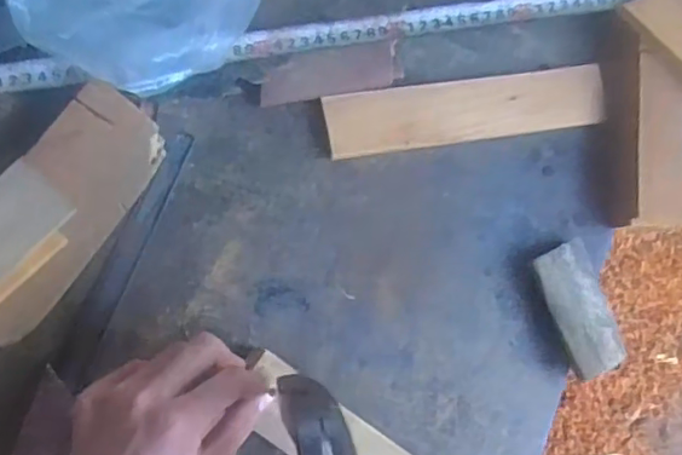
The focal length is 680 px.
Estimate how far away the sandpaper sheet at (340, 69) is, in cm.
50.9
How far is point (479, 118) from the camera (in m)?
0.522
